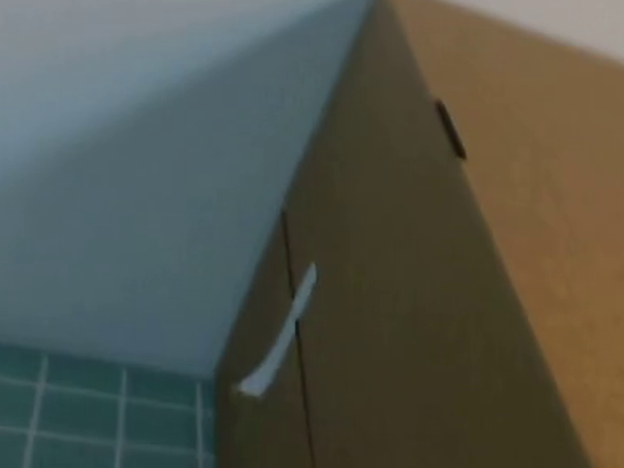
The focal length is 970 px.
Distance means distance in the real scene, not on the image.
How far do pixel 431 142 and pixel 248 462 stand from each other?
0.742 ft

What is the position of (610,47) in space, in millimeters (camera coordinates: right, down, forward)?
(162, -101, 529)

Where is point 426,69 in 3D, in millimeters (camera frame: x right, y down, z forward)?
(47, -67, 400)

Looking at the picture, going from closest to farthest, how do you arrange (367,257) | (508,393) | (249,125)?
1. (508,393)
2. (367,257)
3. (249,125)

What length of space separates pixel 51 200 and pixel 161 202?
6.0cm

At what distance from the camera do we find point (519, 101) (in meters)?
0.410

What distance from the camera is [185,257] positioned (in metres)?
0.591

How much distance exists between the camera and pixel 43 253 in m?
0.581

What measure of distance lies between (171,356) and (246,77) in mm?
206

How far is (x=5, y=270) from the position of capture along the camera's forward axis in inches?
23.05

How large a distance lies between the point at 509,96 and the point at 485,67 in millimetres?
28

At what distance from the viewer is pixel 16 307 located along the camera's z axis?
602 mm

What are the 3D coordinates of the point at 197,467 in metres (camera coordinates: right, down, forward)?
(-0.069, 0.140, 0.581)

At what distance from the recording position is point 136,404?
2.012ft

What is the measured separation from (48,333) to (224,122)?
0.610 ft

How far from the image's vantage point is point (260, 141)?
1.798ft

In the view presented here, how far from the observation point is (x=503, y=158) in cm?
34.6

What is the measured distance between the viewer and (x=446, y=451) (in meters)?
0.274

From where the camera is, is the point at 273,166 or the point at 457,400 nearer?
the point at 457,400

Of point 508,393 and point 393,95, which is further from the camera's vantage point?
point 393,95

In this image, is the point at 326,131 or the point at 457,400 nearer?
the point at 457,400

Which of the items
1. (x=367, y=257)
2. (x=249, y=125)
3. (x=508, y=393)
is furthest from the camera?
(x=249, y=125)

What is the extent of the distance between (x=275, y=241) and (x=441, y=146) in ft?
0.770
